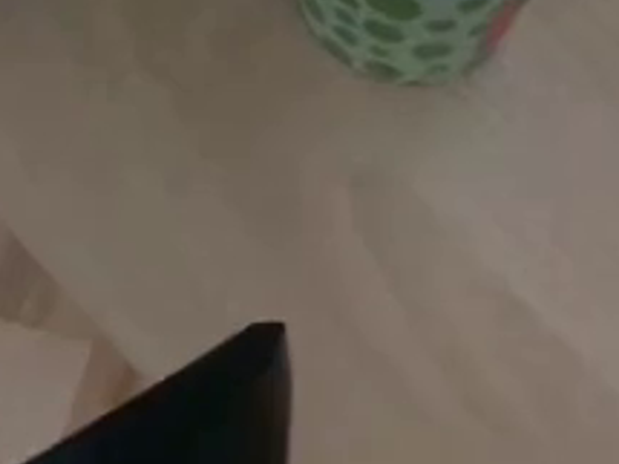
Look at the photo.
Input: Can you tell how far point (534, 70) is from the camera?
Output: about 24.6 centimeters
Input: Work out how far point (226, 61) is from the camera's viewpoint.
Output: about 24.5 centimeters
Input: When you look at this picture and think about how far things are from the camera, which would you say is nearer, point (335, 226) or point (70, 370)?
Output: point (335, 226)
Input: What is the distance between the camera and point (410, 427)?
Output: about 22.7 centimeters
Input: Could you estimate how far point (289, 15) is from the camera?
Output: about 24.8 centimeters
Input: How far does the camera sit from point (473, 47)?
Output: about 22.2 centimeters
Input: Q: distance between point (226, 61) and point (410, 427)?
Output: about 10.4 centimeters
